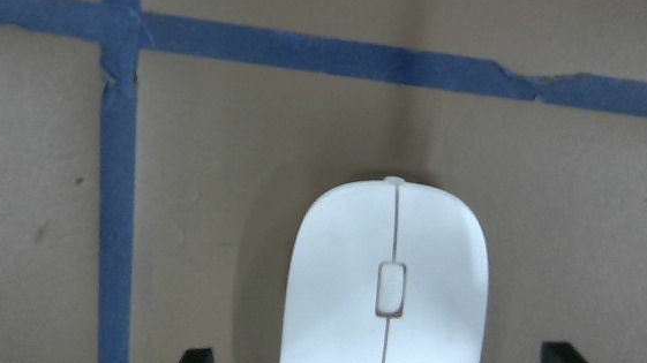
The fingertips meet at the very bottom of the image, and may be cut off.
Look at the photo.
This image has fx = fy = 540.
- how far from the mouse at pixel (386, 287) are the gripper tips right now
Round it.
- That's about 1 in.
